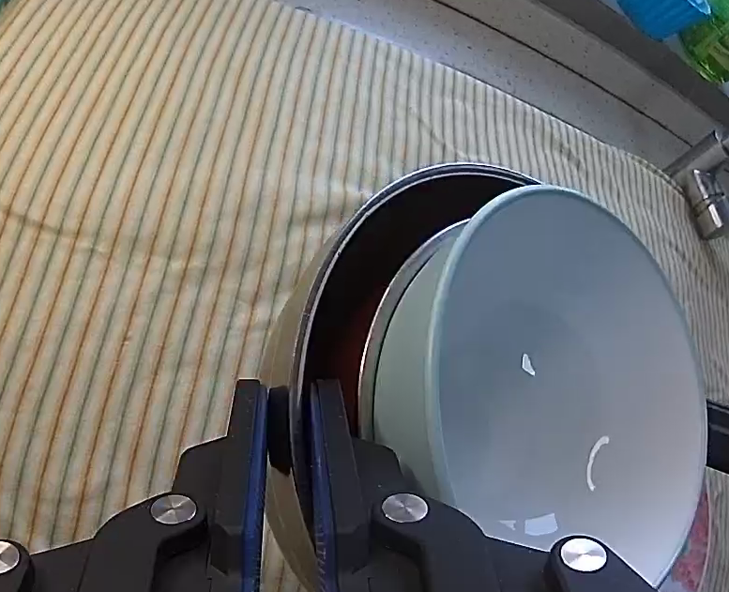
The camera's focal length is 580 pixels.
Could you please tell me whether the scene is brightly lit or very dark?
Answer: Brightly lit
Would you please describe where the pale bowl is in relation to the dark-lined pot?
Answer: The pale bowl is nested inside the dark-lined pot.
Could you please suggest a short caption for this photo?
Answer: Gripper grasping a pot's rim
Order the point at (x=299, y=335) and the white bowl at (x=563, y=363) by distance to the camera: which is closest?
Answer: The point at (x=299, y=335).
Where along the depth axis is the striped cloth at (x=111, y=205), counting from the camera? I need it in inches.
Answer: 10 in.
